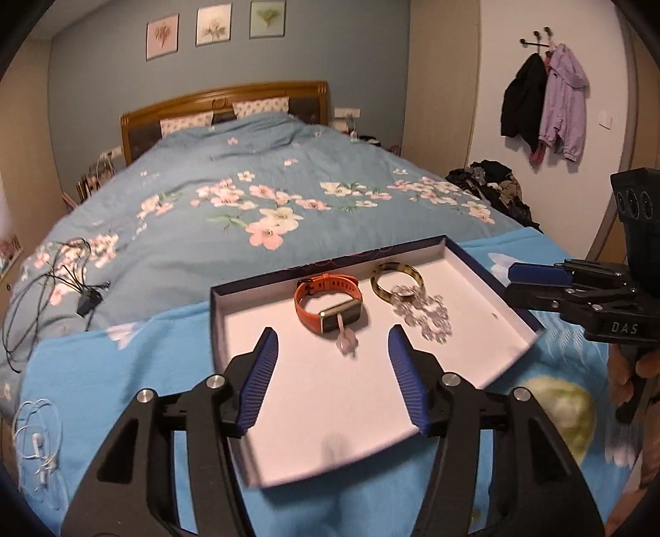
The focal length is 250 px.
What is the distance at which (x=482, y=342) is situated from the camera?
8.67 inches

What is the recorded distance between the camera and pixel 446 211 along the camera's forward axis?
2.162 feet

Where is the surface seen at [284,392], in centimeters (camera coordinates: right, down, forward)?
(-3.8, 10.0, 18.2)

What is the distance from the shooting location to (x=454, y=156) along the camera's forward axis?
180.2 cm

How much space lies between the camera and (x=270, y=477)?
0.411 ft

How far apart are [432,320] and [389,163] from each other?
94.8 centimetres

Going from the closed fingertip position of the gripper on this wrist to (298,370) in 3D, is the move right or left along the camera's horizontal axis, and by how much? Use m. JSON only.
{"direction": "left", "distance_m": 0.029}

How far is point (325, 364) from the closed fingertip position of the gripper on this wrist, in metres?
0.088

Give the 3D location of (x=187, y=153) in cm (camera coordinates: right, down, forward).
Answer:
(-81.3, -63.3, 114.3)

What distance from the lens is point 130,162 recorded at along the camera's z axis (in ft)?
4.846

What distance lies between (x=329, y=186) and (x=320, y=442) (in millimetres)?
767

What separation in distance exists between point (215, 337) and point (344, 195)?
2.089ft

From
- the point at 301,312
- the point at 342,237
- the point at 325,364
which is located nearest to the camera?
the point at 325,364

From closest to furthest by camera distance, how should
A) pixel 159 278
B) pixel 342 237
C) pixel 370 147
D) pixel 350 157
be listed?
pixel 159 278 → pixel 342 237 → pixel 350 157 → pixel 370 147

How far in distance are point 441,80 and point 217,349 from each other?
2415 millimetres

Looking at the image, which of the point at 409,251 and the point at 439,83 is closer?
the point at 409,251

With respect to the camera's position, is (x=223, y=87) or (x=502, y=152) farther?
(x=223, y=87)

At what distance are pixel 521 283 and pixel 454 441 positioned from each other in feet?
0.439

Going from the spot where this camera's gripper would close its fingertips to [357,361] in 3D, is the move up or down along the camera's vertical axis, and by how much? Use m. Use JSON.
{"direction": "down", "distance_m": 0.046}

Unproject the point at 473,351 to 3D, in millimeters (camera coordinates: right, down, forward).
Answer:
(138, 83, 212)

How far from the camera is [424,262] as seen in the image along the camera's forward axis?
319 millimetres

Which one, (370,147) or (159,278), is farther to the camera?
(370,147)

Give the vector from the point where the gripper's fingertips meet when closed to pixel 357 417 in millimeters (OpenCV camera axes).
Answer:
(19, 79, 37)

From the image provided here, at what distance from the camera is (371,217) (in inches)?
22.95

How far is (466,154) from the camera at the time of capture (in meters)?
1.680

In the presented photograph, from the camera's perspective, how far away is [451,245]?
314 mm

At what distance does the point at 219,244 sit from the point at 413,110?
2.431 metres
